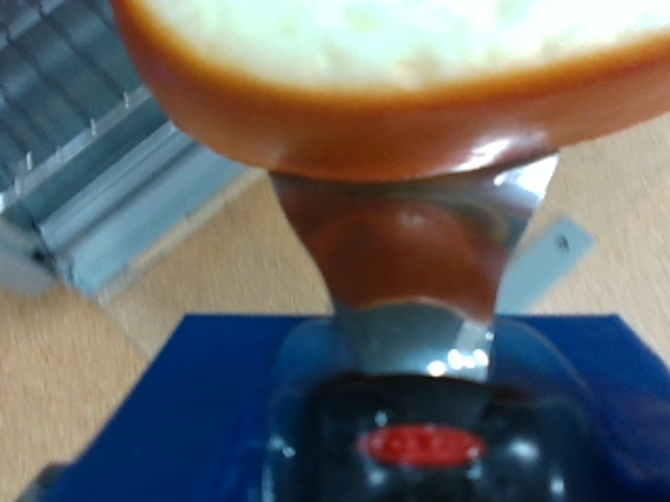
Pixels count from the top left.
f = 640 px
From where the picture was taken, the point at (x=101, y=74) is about 281 mm away.
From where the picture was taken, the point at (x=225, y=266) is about 387 mm away.
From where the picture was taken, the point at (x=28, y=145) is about 273 mm away.
